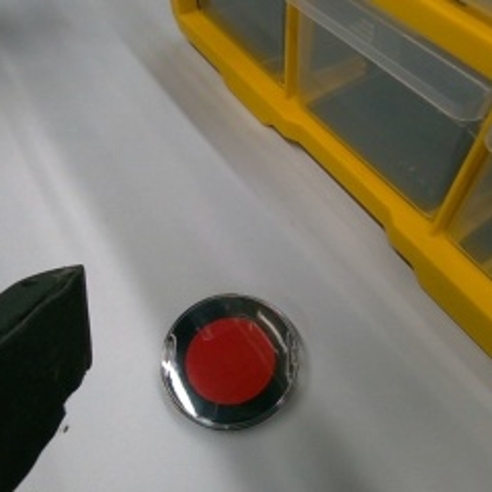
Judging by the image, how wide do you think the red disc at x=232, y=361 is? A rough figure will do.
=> about 4cm
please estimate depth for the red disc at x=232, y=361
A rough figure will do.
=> about 20cm
